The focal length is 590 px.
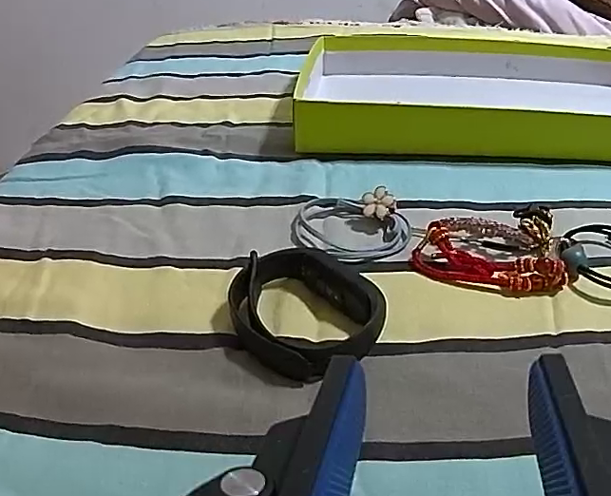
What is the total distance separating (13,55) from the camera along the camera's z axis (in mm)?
1199

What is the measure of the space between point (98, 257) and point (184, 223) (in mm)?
49

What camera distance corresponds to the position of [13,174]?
0.36 metres

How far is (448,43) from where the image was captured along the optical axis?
0.44 metres

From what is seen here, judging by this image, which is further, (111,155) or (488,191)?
(111,155)

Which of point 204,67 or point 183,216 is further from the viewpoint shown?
point 204,67

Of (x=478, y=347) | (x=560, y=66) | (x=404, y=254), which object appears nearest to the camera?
(x=478, y=347)

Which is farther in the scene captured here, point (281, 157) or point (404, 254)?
point (281, 157)

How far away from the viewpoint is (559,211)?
0.950 ft

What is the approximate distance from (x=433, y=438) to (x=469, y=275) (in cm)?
8.8

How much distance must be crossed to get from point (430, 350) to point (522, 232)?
0.09 metres

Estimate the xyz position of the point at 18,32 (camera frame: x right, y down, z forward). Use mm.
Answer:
(-691, -471, 1176)

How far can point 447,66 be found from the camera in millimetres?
450

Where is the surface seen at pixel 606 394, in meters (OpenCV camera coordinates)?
(0.106, 0.055, 0.187)

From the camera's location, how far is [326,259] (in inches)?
9.70

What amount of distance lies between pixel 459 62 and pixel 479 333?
0.30 metres

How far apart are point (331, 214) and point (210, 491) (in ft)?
0.74

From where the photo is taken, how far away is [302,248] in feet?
0.83

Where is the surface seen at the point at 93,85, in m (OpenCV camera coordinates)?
(-0.530, -0.379, 1.322)

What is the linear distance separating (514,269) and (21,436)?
0.709 ft

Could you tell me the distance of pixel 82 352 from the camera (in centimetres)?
22.6

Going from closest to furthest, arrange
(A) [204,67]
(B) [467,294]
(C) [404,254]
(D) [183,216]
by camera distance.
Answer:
1. (B) [467,294]
2. (C) [404,254]
3. (D) [183,216]
4. (A) [204,67]

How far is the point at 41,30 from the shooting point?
47.17 inches
